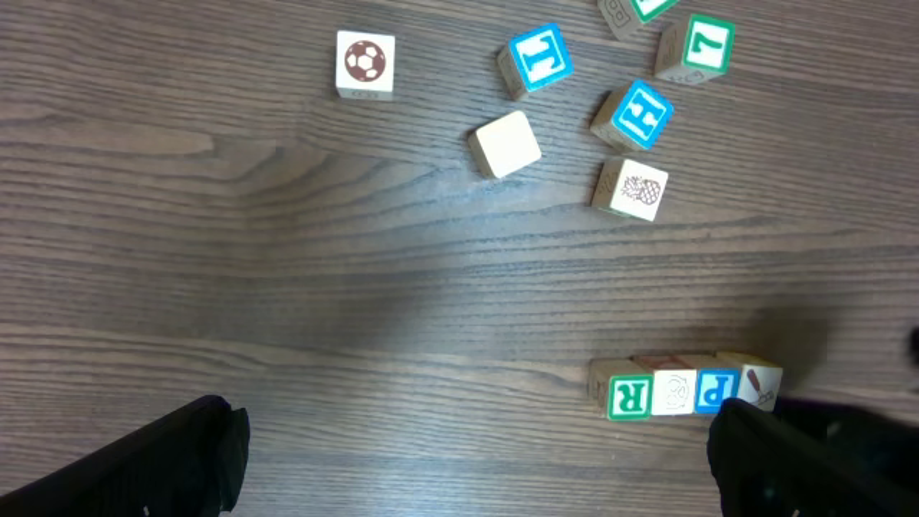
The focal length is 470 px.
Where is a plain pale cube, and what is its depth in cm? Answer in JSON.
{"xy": [503, 141], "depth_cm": 26.4}
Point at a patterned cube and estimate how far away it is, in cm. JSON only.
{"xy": [534, 59], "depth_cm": 26.0}
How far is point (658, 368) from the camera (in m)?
0.305
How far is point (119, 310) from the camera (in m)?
0.275
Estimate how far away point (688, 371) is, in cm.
30.1
